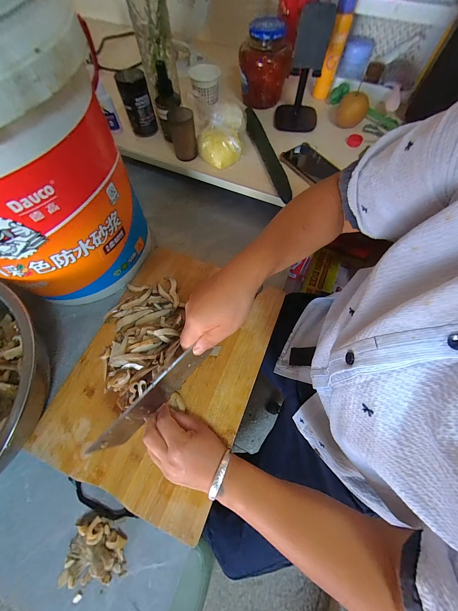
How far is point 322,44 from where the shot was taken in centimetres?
51.6

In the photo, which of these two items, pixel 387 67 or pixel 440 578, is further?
pixel 387 67

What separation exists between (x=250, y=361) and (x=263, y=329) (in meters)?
0.06

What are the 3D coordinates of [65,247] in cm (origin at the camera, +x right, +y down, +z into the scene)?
(-22.9, -8.0, 31.2)

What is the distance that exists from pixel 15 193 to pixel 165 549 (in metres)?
0.47

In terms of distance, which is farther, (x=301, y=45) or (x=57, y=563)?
(x=301, y=45)

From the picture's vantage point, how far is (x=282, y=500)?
25.7 cm

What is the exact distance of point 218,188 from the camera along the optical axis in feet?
1.72

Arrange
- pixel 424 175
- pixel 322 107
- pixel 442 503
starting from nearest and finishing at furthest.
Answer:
pixel 442 503 → pixel 424 175 → pixel 322 107

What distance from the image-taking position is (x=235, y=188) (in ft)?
1.65

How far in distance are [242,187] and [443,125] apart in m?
0.36

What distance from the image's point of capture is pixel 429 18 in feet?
1.80

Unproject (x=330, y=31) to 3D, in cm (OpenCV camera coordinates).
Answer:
(22.7, -61.4, 49.9)

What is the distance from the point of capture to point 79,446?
0.33m

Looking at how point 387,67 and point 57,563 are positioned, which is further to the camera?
point 387,67

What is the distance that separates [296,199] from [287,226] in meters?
0.06

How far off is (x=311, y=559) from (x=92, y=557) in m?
0.27

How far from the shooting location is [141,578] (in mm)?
289

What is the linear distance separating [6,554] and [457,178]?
64.7cm

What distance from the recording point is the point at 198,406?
35.1 centimetres

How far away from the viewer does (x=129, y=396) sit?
1.143 feet

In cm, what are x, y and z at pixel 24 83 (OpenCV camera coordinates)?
(-16.9, -18.4, 18.4)

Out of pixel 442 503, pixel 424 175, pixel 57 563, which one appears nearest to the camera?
pixel 442 503
